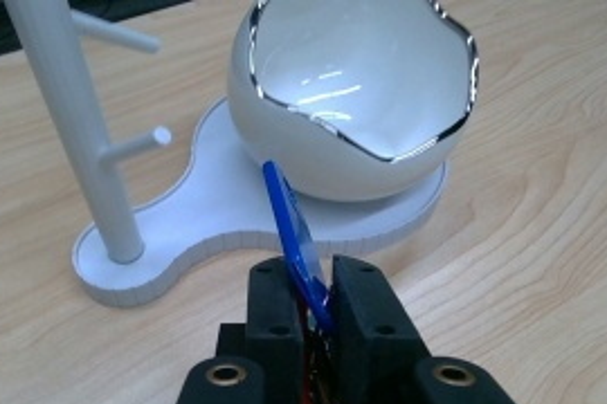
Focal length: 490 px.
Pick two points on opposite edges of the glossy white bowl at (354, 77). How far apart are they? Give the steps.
Physical size ≈ 13.0 cm
Edge pixels: (228, 101), (473, 101)
Apparent size = 473 − 228 = 245 px
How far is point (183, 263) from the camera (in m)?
0.275
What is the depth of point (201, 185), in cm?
30.3
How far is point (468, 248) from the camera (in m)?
0.293
